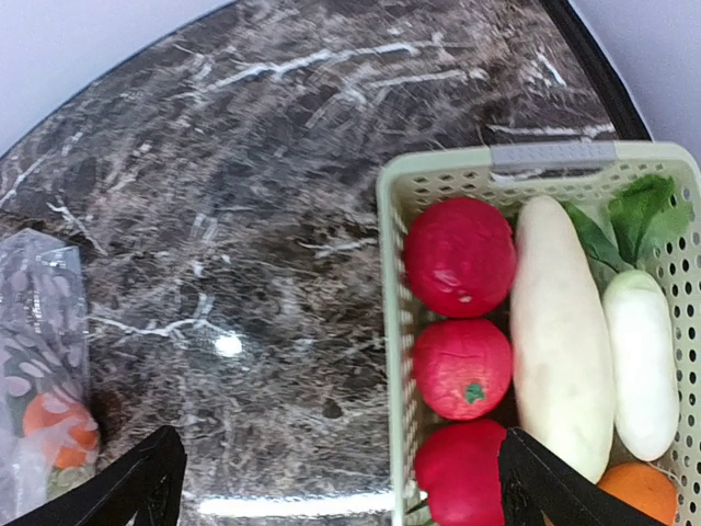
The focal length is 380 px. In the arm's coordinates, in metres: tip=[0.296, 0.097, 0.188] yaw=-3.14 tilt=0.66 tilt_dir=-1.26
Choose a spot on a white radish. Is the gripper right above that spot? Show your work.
White radish: at (563, 369)
Where the gripper would land: (385, 396)
Error right in the image ≈ 0.101 m
Error up in the image ≈ 0.007 m
Image right, in the arm's axes = (cos(yaw), sin(yaw)) = (cos(-3.14), sin(-3.14)) = (-1.000, -0.002)
Image up, in the arm's axes = (-sin(yaw), cos(yaw)) = (0.002, -1.000)
Move = error right · image right + error up · image up = 0.101 · (-1.000, -0.002) + 0.007 · (0.002, -1.000) = (-0.101, -0.007) m
New position = tip + move = (0.296, 0.097) + (-0.101, -0.007) = (0.195, 0.090) m
Length of the move = √((-0.101)² + (-0.007)²) = 0.101 m
Lined up (within 0.02 m)? 0.101 ≥ 0.02, so no
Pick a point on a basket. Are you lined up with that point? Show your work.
Basket: at (583, 174)
Where the gripper would land: (385, 396)
Error right in the image ≈ 0.126 m
Error up in the image ≈ 0.122 m
Image right, in the arm's axes = (cos(yaw), sin(yaw)) = (cos(-3.14), sin(-3.14)) = (-1.000, -0.002)
Image up, in the arm's axes = (-sin(yaw), cos(yaw)) = (0.002, -1.000)
Move = error right · image right + error up · image up = 0.126 · (-1.000, -0.002) + 0.122 · (0.002, -1.000) = (-0.126, -0.122) m
New position = tip + move = (0.296, 0.097) + (-0.126, -0.122) = (0.170, -0.025) m
Length of the move = √((-0.126)² + (-0.122)²) = 0.175 m
Lined up (within 0.02 m)? 0.175 ≥ 0.02, so no
